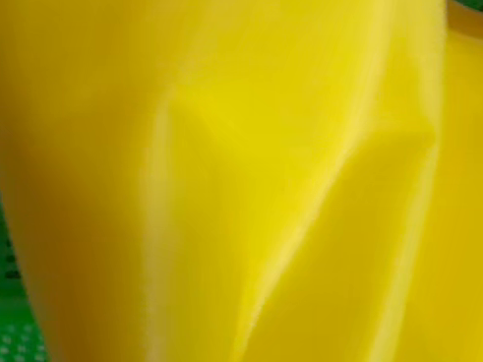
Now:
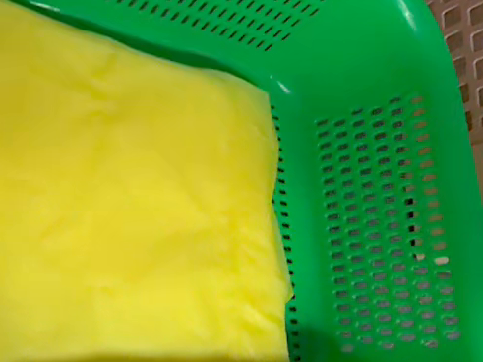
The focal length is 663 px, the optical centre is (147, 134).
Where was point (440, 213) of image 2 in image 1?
out of view
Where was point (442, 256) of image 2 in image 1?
out of view
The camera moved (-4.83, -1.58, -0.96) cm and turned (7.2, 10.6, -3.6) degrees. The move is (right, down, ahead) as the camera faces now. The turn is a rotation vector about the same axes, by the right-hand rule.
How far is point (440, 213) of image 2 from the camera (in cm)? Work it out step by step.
Match in image 1: out of view, so can't triangulate
Depth ≈ 36.1 cm
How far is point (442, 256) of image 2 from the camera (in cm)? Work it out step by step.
Match in image 1: out of view, so can't triangulate
Depth ≈ 35.7 cm
